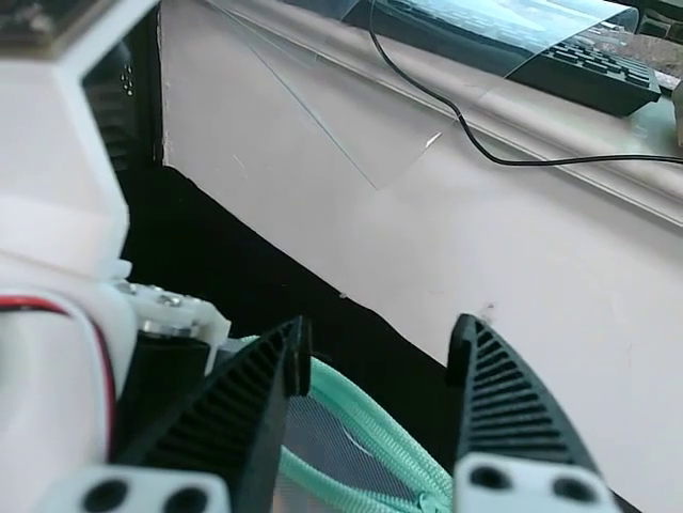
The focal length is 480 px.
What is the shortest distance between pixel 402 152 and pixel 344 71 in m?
0.09

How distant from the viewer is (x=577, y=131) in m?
0.31

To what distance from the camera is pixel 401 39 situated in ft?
1.22

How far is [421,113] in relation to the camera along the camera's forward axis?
38.5 cm

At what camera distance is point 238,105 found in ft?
1.83

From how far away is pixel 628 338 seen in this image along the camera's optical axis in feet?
1.17

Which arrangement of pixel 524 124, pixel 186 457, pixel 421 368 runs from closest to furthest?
pixel 186 457, pixel 524 124, pixel 421 368

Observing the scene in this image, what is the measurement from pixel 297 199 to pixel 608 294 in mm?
330

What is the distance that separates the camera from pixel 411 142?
0.41 m

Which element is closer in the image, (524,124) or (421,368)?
(524,124)

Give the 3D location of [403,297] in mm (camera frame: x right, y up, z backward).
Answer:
(52, -42, -491)

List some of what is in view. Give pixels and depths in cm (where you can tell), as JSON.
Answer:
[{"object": "black cable", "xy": [472, 139]}, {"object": "pouch", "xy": [358, 438]}, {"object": "keyboard", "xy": [534, 44], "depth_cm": 35.4}]

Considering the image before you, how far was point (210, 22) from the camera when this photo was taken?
538mm

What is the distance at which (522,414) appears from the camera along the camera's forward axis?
0.09 meters

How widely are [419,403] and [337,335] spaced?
109mm

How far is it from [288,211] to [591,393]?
14.20 inches

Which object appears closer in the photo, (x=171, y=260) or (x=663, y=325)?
(x=663, y=325)

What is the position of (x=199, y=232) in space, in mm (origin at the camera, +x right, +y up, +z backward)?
(-193, 30, -602)
